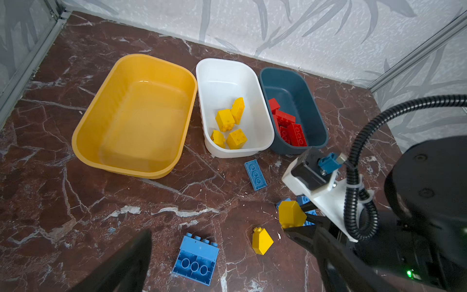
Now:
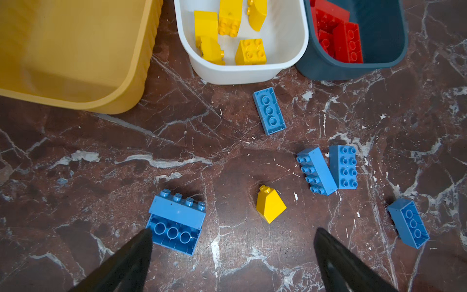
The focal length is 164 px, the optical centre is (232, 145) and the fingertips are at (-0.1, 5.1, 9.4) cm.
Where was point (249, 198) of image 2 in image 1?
[246, 238]
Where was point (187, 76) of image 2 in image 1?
[202, 153]
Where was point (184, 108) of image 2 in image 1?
[200, 174]
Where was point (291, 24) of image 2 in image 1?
[263, 125]
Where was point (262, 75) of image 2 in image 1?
[250, 153]
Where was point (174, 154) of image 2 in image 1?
[193, 206]
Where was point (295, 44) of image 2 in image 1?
[267, 136]
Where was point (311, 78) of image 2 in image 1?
[279, 153]
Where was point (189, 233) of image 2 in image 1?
[206, 266]
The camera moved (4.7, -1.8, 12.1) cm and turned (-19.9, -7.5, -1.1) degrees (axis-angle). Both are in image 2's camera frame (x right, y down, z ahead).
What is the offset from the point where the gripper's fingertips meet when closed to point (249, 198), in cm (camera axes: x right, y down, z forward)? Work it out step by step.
In image 1: (246, 238)
Lens distortion: small, but non-square pixels can throw off triangulation
Depth by eye ~ 24.3 cm
Right of the camera ~ 2.5 cm
Down from the camera ~ 7.4 cm
Offset = (right, down, depth) - fingertips = (2.5, 7.4, 24.3) - (-0.1, 5.1, 9.4) = (2.6, 2.3, 14.9) cm
If I closed now, would that point be between the fingertips? no
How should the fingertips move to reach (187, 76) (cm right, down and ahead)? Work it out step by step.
In image 1: (202, 153)
Lens distortion: small
Without the rotation = (202, 153) rotated by (19.9, 7.5, 1.1) degrees = (224, 94)
Parallax in x = 224 - 187 = 37 px
Pixels from centre = 224 - 232 = -8 px
Depth = (focal length * move right - pixels from centre * move ahead) / parallax = (164 * 4.7 - (-8) * 12.1) / 37 = (770.8 - (-96.8)) / 37 = 867.6 / 37 = 23.4 cm
Right of the camera ~ -6.4 cm
Down from the camera ~ -9.2 cm
Offset = (right, down, depth) - fingertips = (-6.4, -9.2, 23.4) - (-0.1, 5.1, 9.4) = (-6.3, -14.3, 14.0) cm
If I closed now, would that point be between the fingertips? no
